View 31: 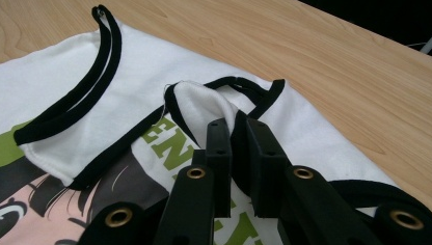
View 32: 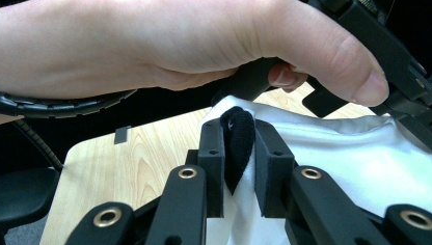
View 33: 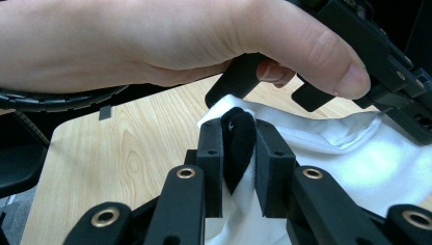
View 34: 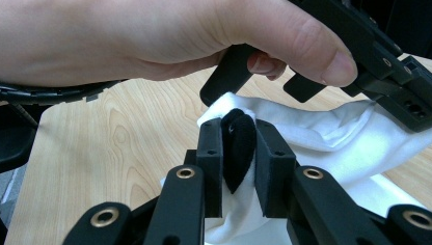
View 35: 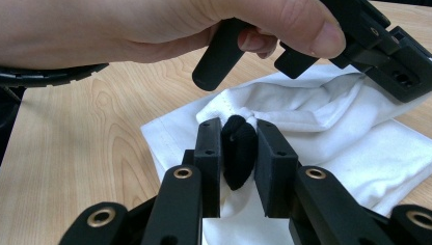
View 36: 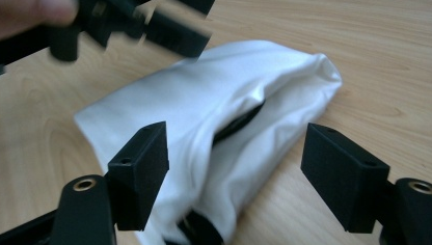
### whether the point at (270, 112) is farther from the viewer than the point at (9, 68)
nope

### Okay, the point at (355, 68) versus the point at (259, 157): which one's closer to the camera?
point at (259, 157)

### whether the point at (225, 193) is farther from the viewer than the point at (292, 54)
nope

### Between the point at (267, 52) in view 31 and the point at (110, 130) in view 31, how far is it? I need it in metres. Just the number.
0.180

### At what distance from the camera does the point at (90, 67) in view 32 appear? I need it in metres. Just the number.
0.102

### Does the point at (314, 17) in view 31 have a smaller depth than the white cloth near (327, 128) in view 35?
nope

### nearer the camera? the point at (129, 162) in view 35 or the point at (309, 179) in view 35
point at (309, 179) in view 35

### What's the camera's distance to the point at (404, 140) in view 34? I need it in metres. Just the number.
0.135

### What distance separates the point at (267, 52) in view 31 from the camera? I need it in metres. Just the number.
0.250

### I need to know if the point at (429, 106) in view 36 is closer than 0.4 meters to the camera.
yep

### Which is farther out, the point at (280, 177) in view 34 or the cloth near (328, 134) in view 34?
cloth near (328, 134) in view 34

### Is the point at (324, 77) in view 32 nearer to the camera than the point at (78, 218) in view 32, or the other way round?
point at (324, 77) in view 32

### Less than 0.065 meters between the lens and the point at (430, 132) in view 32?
nope

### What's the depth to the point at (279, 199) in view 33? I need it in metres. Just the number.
0.075

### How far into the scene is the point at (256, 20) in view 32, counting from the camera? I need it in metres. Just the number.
0.080

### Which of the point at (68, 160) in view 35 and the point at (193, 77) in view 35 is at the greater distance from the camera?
point at (68, 160) in view 35

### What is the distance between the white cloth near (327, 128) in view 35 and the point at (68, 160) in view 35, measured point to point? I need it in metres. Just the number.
0.245

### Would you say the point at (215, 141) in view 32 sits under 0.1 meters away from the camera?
yep

